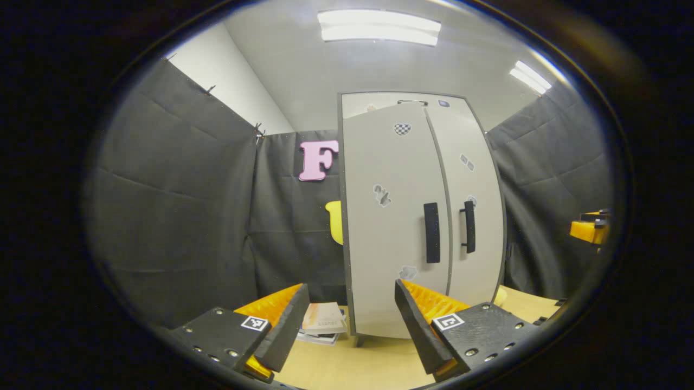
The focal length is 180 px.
Prompt: Is the spot at (346, 218) farther from the camera than the spot at (283, 231), or is it the other way around?
Response: The spot at (283, 231).

Prompt: what's the real distance the spot at (287, 70) to the spot at (283, 231)
Response: Roughly 2202 mm.

Prompt: Between the spot at (215, 243) and the spot at (346, 218), how far is it?
Response: Roughly 736 mm.

Prompt: depth of the spot at (313, 298)
Response: Roughly 909 mm.

Prompt: closer to camera: the spot at (215, 243) or the spot at (248, 135)?
Response: The spot at (215, 243).

